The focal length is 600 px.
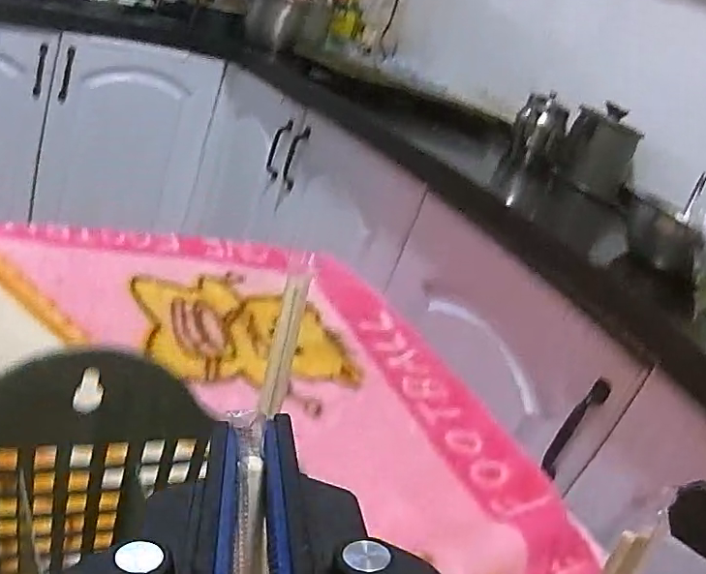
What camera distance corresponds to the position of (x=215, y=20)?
1525 mm

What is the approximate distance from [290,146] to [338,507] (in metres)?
1.054

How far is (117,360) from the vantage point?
0.200 meters

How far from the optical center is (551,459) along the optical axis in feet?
1.829

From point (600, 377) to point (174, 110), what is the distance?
1174mm

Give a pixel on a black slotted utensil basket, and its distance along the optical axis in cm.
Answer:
(10, 490), 19.9 cm

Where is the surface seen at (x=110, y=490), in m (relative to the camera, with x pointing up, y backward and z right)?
(-0.087, -0.227, -0.100)

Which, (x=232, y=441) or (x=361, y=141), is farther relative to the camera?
(x=361, y=141)

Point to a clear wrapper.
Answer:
[286, 330]

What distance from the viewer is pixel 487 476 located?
48.8cm

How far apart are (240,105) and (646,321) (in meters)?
1.050

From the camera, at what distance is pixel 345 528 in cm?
8.6

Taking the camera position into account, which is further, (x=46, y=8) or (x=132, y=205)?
(x=132, y=205)

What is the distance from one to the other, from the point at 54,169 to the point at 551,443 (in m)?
1.249

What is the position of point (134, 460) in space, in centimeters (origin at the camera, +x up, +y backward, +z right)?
(-7.2, -22.5, -8.8)

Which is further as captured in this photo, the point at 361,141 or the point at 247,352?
the point at 361,141

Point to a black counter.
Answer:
[474,160]

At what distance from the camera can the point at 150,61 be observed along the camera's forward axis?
1.271 meters

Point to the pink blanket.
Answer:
[436, 422]

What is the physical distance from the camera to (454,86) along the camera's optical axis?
150.9 centimetres

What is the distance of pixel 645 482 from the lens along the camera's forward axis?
0.486 metres
